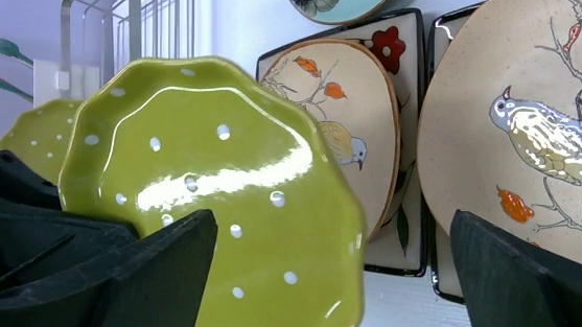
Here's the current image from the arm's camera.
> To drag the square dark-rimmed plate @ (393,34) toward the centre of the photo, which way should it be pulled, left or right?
left
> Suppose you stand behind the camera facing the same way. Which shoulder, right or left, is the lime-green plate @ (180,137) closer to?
left
